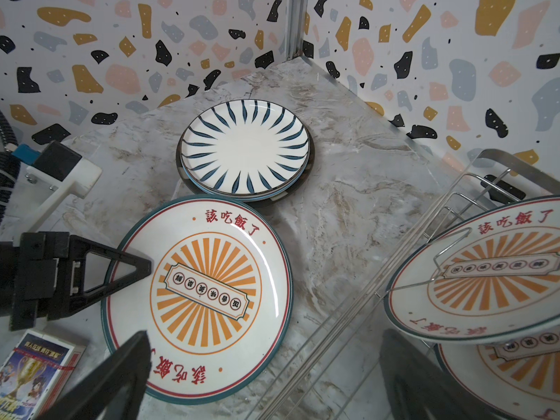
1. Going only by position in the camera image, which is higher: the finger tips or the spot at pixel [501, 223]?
The spot at pixel [501, 223]
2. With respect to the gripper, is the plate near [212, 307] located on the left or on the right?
Left
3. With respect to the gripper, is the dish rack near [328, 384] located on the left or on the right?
Right
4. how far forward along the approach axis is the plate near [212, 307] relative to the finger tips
13.1 centimetres
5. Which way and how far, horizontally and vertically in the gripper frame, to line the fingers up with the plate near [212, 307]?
Left 5.9 centimetres; down 12.8 centimetres
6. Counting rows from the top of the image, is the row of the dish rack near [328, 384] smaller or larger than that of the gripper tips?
Larger
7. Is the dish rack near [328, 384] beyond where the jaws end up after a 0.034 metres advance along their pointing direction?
Yep
